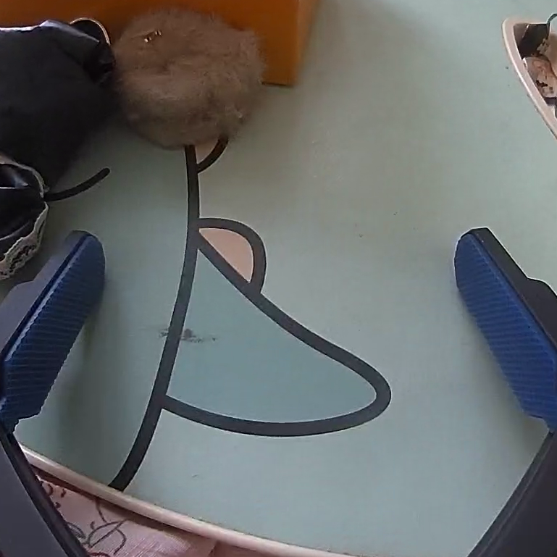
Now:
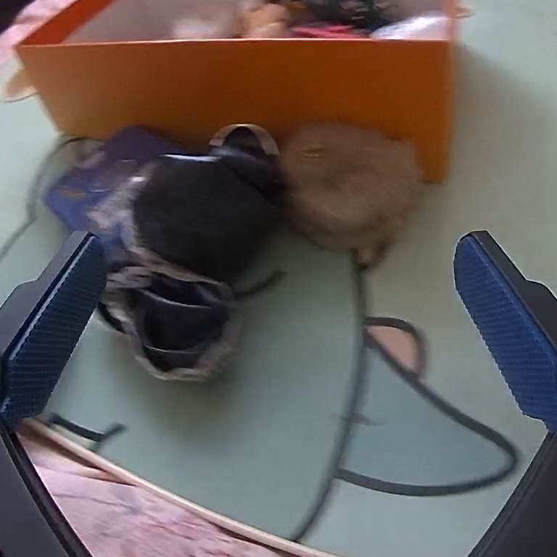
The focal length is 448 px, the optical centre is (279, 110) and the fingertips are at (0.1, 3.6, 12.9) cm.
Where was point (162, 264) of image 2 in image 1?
out of view
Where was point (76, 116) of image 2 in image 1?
out of view
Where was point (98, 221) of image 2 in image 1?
out of view
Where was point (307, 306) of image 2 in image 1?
[133, 205]
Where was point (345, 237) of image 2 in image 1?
[174, 124]
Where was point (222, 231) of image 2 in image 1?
[38, 104]
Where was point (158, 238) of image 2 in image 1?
out of view
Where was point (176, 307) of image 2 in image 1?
out of view
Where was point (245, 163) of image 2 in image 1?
[70, 37]
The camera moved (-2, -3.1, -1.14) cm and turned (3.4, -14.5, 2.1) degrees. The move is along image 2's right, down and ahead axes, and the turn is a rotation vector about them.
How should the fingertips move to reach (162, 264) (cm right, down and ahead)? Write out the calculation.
Match in image 1: out of view, so can't triangulate
Estimated depth ≈ 13.8 cm
Right of the camera ≈ -3.8 cm
Down from the camera ≈ 5.1 cm
Offset = (right, down, depth) − fingertips = (-3.8, 5.1, 13.8) − (0.1, 3.6, 12.9) = (-3.9, 1.5, 0.9) cm
Between the fingers? maybe
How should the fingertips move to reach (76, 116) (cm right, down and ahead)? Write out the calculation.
Match in image 1: out of view, so can't triangulate
Estimated depth ≈ 24.7 cm
Right of the camera ≈ -12.1 cm
Down from the camera ≈ 0.4 cm
Offset = (right, down, depth) − fingertips = (-12.1, 0.4, 24.7) − (0.1, 3.6, 12.9) = (-12.2, -3.2, 11.8) cm
Between the fingers? no
